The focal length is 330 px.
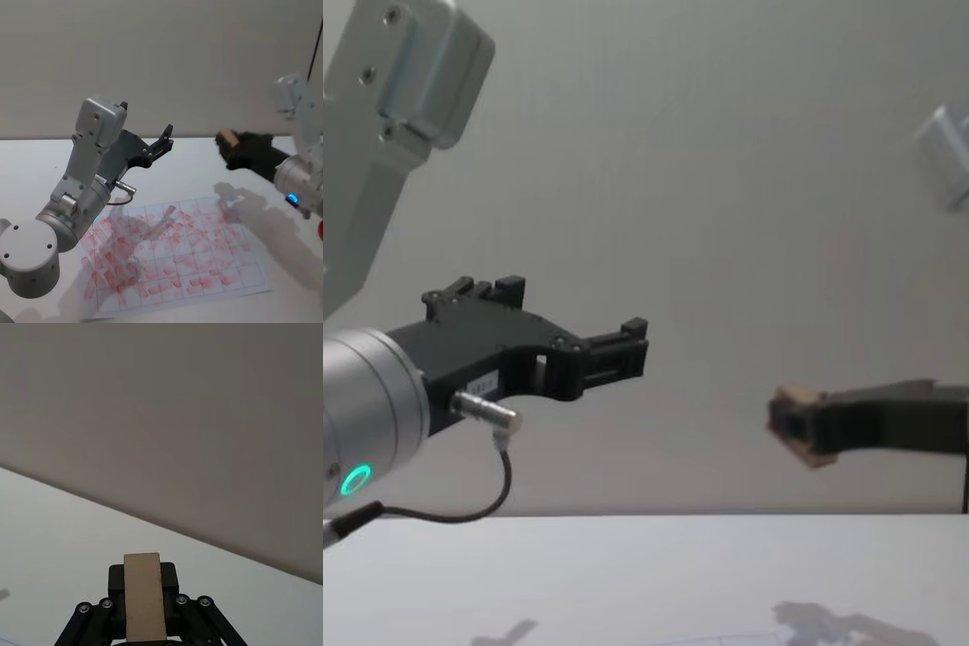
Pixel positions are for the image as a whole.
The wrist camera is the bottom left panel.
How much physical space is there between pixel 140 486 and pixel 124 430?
7.3 centimetres

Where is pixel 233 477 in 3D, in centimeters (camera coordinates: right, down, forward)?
(7.0, -0.7, 33.0)

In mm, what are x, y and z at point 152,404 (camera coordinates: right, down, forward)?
(-9, -79, 324)

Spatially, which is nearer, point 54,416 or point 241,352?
point 241,352

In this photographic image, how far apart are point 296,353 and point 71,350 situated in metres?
0.21

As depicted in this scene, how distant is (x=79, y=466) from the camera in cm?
42.6

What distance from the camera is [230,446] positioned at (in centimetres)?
31.2

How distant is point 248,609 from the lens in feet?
1.05

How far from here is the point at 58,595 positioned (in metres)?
0.32

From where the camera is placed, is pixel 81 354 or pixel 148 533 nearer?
pixel 81 354

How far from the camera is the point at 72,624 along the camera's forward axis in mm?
130

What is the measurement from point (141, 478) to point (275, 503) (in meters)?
0.15

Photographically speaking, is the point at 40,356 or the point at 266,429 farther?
the point at 40,356

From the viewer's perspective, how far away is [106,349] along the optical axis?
31.3 centimetres

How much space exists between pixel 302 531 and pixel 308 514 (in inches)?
0.85

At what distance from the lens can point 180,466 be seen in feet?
1.16

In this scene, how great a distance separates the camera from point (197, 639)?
124mm

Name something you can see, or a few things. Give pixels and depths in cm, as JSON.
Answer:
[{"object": "white table", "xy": [242, 606], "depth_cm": 32.4}]
